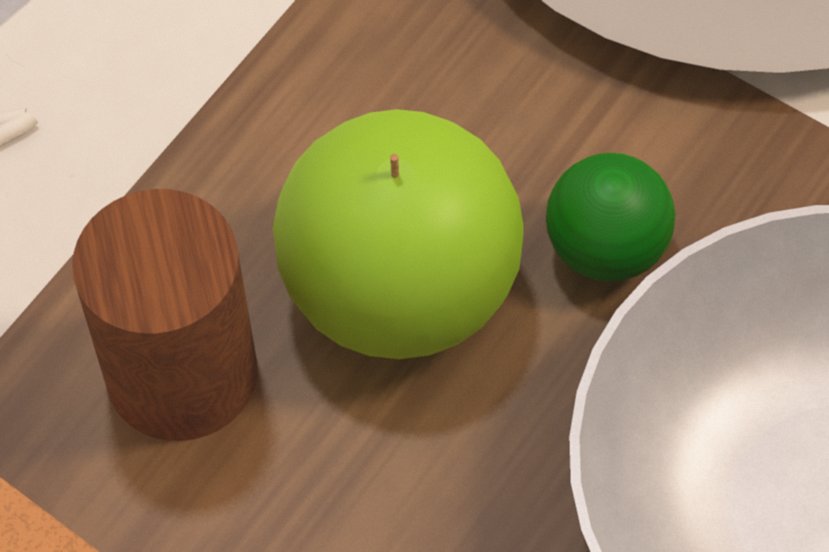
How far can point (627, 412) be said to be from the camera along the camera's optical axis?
0.758 metres

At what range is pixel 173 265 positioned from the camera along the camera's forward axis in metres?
0.725

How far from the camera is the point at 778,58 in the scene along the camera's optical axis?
0.827 meters

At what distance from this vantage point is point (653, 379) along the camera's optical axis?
2.512 feet

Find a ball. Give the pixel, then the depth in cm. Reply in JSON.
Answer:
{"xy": [610, 216], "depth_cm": 77.2}

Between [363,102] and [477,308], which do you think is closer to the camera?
[477,308]

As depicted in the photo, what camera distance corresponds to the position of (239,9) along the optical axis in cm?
86.4

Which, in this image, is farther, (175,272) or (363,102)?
(363,102)

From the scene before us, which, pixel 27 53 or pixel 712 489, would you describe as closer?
pixel 712 489

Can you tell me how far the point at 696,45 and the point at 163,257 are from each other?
8.51 inches

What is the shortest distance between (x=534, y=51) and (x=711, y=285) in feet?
0.417

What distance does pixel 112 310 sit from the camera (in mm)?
718

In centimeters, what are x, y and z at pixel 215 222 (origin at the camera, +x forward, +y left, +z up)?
(73.2, 6.1, 1.6)

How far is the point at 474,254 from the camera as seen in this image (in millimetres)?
742

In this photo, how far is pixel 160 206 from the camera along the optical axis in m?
0.735

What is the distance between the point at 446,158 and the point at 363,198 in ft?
0.099

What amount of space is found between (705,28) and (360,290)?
17.9 cm

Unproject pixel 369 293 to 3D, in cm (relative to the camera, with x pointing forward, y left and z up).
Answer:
(74.0, 1.4, -0.5)
